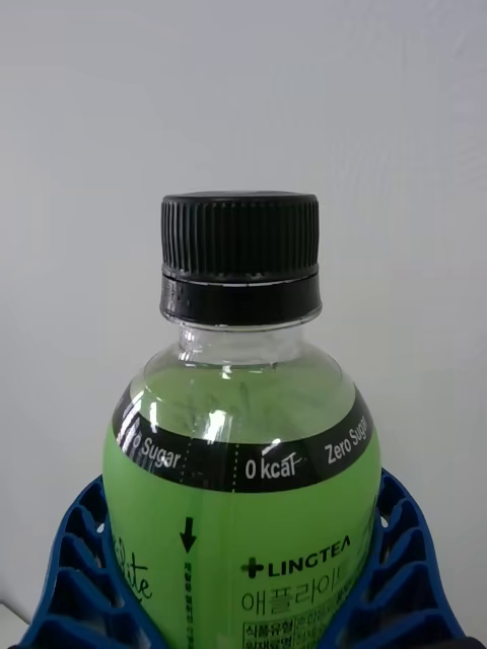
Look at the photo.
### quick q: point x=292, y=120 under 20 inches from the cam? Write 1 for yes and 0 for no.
1

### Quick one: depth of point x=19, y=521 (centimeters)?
about 46.6 centimeters

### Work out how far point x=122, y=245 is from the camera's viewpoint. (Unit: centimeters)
about 30.8 centimeters

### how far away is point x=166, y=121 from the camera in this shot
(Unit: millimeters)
about 268 millimeters

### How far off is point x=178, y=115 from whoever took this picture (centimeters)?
about 26.4 centimeters

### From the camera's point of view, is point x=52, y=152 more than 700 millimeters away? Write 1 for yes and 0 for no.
0

